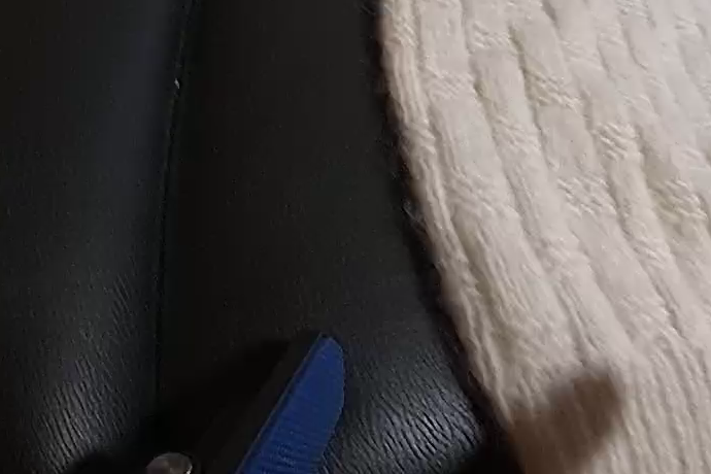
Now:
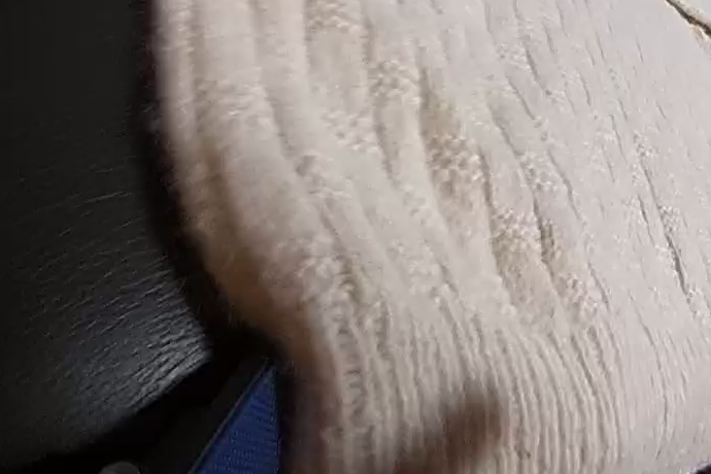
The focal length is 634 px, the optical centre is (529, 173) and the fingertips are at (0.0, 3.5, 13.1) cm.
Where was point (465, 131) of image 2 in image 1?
[682, 176]
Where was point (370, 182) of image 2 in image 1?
[604, 245]
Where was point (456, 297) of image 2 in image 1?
[681, 336]
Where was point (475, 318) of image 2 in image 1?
[698, 352]
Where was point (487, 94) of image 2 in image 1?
[698, 136]
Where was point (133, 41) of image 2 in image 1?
[383, 146]
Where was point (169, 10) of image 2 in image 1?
[411, 118]
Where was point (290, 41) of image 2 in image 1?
[520, 125]
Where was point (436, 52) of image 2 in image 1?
[646, 108]
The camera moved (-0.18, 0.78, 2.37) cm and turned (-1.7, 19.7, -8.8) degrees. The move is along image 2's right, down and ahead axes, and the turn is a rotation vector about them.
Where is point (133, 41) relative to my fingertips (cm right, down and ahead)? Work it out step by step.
Match in image 1: (383, 146)
Lens distortion: too large to triangulate
Depth by eye ≈ 11.8 cm
Right of the camera ≈ -8.7 cm
Down from the camera ≈ -2.9 cm
From the fingertips = (right, down, depth) - fingertips = (-8.7, -2.9, 11.8) - (0.0, 3.5, 13.1) = (-8.7, -6.4, -1.3) cm
Between the fingers? no
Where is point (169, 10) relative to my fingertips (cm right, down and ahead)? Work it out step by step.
Match in image 1: (411, 118)
Lens distortion: too large to triangulate
Depth by eye ≈ 12.2 cm
Right of the camera ≈ -8.1 cm
Down from the camera ≈ -3.6 cm
From the fingertips = (right, down, depth) - fingertips = (-8.1, -3.6, 12.2) - (0.0, 3.5, 13.1) = (-8.1, -7.1, -0.9) cm
Between the fingers? no
